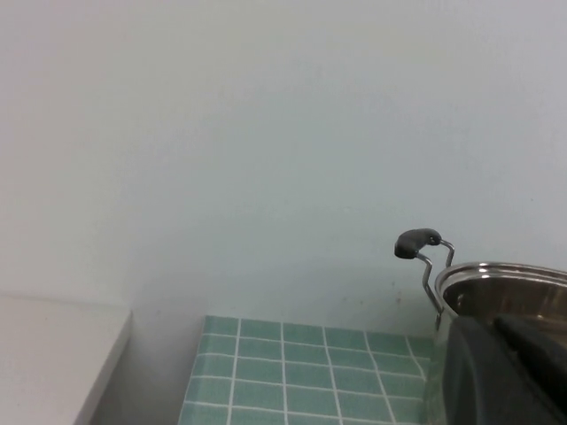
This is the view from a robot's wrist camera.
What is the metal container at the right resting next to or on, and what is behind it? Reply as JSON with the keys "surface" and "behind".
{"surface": "green tiled surface", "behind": "plain pale wall"}
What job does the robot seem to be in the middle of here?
Reaching for a metal pot
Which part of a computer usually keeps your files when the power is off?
The storage drive
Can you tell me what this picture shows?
A dark gripper at the lower right is close to a shiny metal pot with a dark-tipped wire handle, near a green tiled surface and a plain pale wall.
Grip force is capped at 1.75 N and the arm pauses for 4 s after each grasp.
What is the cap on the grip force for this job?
1.75 N
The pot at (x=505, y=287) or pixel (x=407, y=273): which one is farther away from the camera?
Pixel (x=407, y=273) lies farther out.
